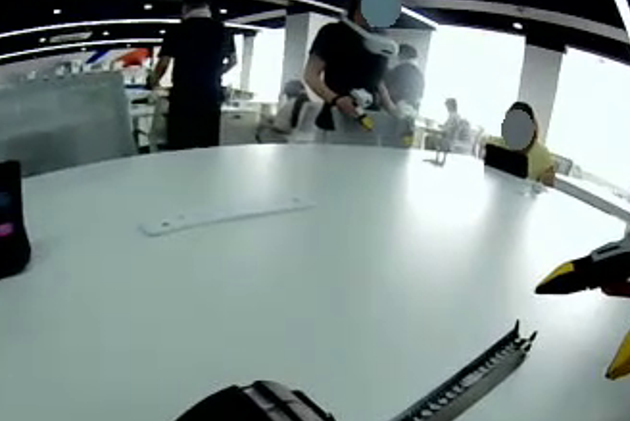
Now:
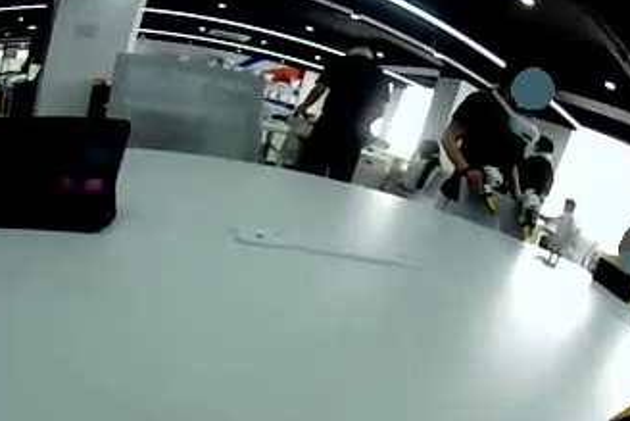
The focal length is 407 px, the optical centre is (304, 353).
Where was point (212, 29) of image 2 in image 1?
[52, 37]
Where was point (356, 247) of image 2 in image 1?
[255, 204]
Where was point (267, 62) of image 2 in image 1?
[114, 51]
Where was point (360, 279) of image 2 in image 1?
[266, 232]
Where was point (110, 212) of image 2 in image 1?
[26, 249]
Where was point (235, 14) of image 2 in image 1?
[71, 15]
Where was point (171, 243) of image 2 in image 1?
[91, 256]
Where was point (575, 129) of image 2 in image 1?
[434, 29]
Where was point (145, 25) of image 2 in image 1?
out of view
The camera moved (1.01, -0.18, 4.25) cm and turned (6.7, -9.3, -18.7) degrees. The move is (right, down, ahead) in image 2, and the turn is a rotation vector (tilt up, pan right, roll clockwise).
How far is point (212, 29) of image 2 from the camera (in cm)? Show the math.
In image 1: (52, 37)
Lens distortion: too large to triangulate
Depth by eye ≈ 482.1 cm
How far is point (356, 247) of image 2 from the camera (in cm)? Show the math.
In image 1: (255, 204)
Lens distortion: too large to triangulate
Depth by eye ≈ 60.5 cm
